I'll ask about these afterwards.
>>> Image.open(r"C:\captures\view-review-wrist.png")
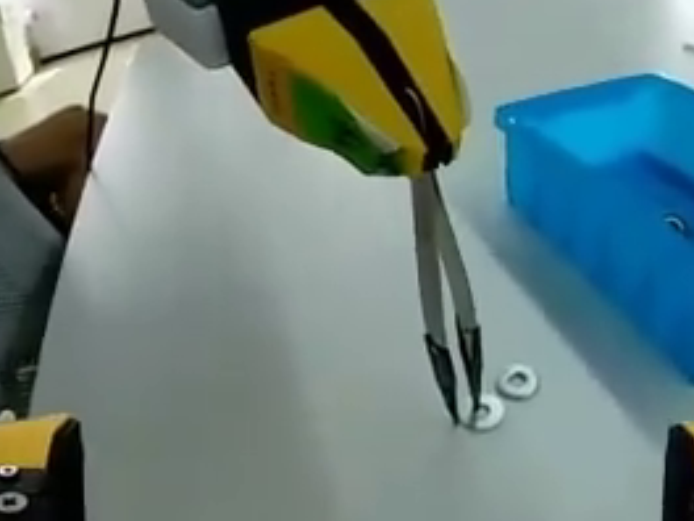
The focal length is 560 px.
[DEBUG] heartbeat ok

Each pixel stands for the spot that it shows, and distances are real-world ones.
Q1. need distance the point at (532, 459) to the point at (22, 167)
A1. Approximately 0.87 metres

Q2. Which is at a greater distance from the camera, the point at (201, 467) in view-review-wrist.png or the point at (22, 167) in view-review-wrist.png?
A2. The point at (22, 167) in view-review-wrist.png

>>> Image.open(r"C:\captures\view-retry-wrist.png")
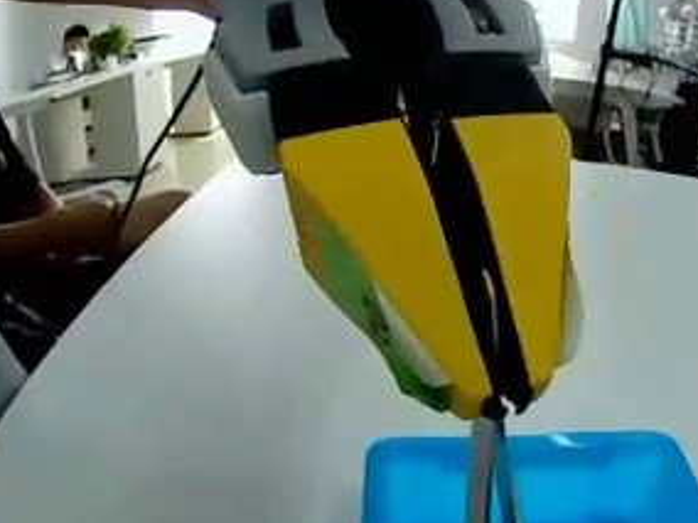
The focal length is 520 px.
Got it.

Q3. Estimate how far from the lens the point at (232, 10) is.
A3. Approximately 0.11 metres

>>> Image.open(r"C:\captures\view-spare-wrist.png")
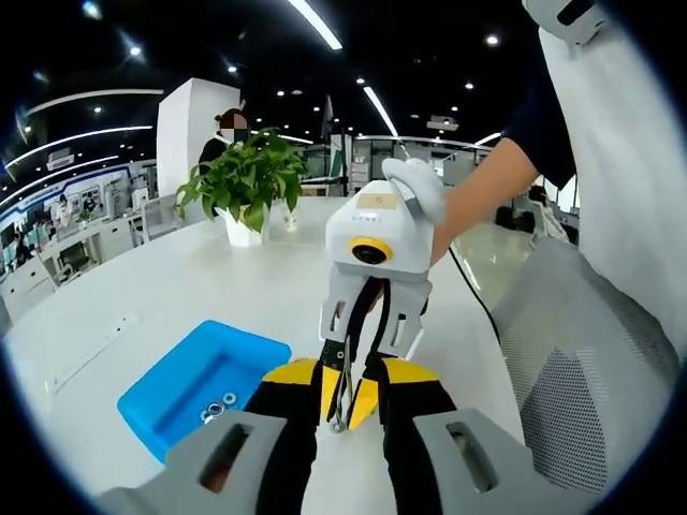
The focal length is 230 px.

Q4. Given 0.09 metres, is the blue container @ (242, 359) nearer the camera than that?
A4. No

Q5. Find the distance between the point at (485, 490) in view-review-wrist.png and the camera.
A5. Approximately 0.16 metres

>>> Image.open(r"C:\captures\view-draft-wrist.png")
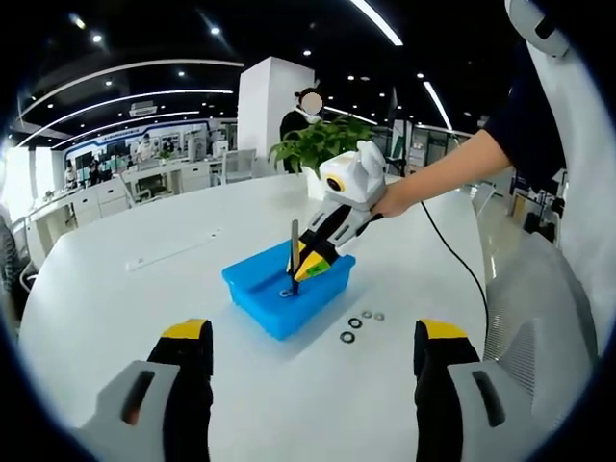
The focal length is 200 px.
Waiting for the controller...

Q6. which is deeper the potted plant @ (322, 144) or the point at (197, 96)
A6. The point at (197, 96)

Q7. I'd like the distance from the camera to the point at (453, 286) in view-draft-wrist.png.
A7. Approximately 0.31 metres

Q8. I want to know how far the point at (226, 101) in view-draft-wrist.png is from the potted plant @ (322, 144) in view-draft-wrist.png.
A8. Approximately 5.57 metres

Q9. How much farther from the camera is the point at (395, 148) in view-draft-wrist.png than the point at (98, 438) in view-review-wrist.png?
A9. 1.58 metres

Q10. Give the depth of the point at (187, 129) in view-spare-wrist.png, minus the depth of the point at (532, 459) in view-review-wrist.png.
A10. 1.87 metres

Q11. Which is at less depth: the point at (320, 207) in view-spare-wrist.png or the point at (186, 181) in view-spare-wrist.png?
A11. The point at (320, 207) in view-spare-wrist.png

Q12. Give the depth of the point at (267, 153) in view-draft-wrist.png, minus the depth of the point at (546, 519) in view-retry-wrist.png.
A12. 2.82 metres

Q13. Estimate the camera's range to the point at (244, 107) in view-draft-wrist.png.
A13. Approximately 3.06 metres

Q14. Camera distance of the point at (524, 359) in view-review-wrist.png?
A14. Approximately 0.20 metres

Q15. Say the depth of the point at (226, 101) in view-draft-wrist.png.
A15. Approximately 4.41 metres

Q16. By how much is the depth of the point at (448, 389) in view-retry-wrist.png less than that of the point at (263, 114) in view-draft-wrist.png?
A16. 2.74 metres

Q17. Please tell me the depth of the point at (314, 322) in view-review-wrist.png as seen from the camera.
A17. Approximately 0.24 metres

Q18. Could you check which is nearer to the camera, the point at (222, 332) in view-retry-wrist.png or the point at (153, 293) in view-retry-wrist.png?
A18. The point at (222, 332) in view-retry-wrist.png

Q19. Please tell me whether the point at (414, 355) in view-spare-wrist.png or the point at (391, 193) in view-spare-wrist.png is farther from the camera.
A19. The point at (414, 355) in view-spare-wrist.png

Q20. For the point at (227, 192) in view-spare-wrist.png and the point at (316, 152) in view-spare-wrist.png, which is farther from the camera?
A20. The point at (316, 152) in view-spare-wrist.png

